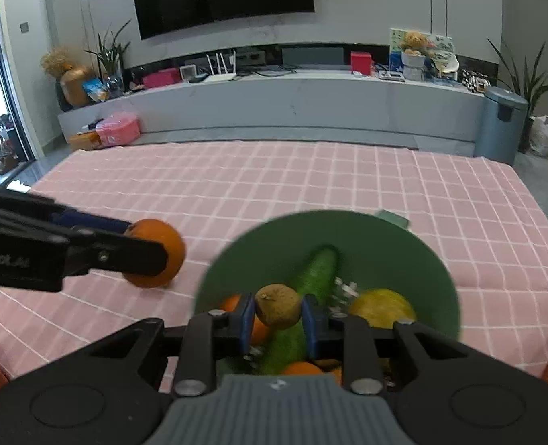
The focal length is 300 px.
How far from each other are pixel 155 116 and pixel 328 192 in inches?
74.12

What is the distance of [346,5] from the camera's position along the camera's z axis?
139.2cm

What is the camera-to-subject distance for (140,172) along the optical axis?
0.57 m

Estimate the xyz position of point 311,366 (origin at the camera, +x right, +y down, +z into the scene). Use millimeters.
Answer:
(25, 96, 183)

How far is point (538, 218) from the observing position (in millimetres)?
342

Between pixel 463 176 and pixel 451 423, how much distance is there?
0.52m

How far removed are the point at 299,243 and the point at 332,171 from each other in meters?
0.24

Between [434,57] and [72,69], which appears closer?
[434,57]

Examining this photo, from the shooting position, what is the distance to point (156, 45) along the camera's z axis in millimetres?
1817

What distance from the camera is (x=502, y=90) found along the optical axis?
1047 mm

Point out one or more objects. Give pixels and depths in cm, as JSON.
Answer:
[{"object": "green bowl", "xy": [368, 236], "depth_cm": 26.5}, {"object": "grey bin", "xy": [501, 126], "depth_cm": 106.2}, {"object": "pink cloth", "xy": [324, 176], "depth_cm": 47.5}, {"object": "yellow fruit", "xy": [382, 307], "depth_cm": 20.5}, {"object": "brown kiwi", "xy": [278, 305], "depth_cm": 14.4}, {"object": "cucumber", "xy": [319, 270], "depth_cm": 25.5}]

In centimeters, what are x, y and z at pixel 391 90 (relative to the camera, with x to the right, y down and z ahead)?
(63.4, -72.5, 144.0)

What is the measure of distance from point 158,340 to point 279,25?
195.4 centimetres

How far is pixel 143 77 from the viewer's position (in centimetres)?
200.8

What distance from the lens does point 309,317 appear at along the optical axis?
0.384 ft

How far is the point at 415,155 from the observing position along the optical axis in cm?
51.2

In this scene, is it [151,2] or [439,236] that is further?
[151,2]

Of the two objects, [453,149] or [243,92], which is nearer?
[453,149]
